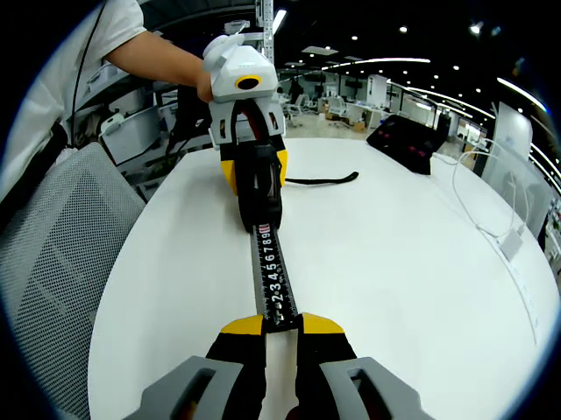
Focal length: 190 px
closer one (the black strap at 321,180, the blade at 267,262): The blade.
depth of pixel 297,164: 13.6 inches.
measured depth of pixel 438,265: 6.0 inches.
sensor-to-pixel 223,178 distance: 12.2 inches.
